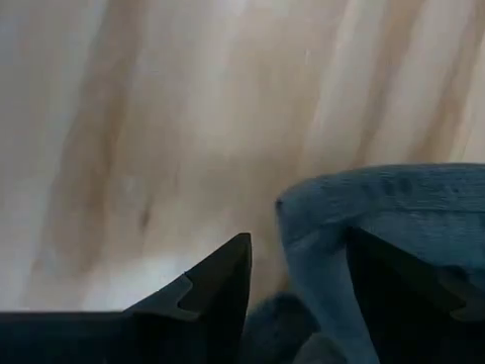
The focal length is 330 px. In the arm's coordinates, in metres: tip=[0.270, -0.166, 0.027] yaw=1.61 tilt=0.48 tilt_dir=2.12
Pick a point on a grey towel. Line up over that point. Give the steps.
Grey towel: pixel (304, 238)
Going straight down, the gripper lands at: (304, 242)
Error right in the picture ≈ -0.004 m
Error up in the picture ≈ 0.004 m
Picture right, in the arm's axes = (cos(yaw), sin(yaw)) = (cos(1.61), sin(1.61)) = (-0.039, 0.999)
Picture up, in the arm's axes = (-sin(yaw), cos(yaw)) = (-0.999, -0.039)
Move = error right × picture right + error up × picture up = -0.004 × (-0.039, 0.999) + 0.004 × (-0.999, -0.039) = (-0.004, -0.004) m
Target = tip + move = (0.270, -0.166) + (-0.004, -0.004) = (0.266, -0.170) m
Distance to move = √((-0.004)² + (-0.004)²) = 0.006 m
Already lined up (within 0.02 m)? 0.006 < 0.02, so yes
